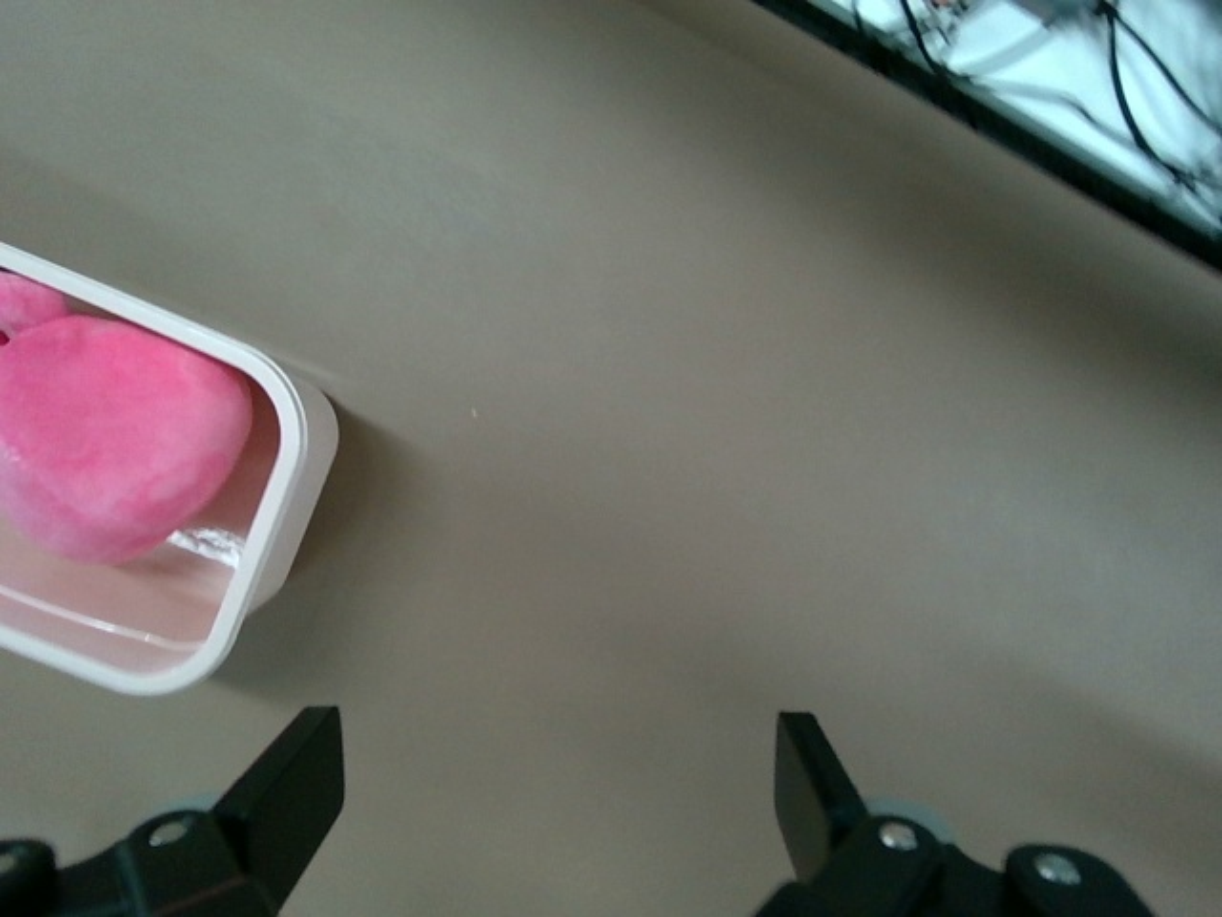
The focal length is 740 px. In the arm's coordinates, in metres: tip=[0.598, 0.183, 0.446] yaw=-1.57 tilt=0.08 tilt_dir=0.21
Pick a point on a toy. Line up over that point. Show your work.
Toy: at (125, 425)
Where the gripper would land: (606, 512)
Offset right in the image ≈ -0.300 m
Offset up in the image ≈ 0.072 m
Image right, in the arm's axes = (cos(yaw), sin(yaw)) = (cos(-1.57), sin(-1.57)) = (0.001, -1.000)
Image up, in the arm's axes = (-sin(yaw), cos(yaw)) = (1.000, 0.001)
Move = offset right × image right + offset up × image up = -0.300 × (0.001, -1.000) + 0.072 × (1.000, 0.001) = (0.072, 0.300) m
Target = tip + move = (0.598, 0.183) + (0.072, 0.300) = (0.670, 0.483) m
Distance to move = √(0.072² + 0.300²) = 0.309 m
Lined up to begin with (within 0.02 m)? 0.309 ≥ 0.02, so no
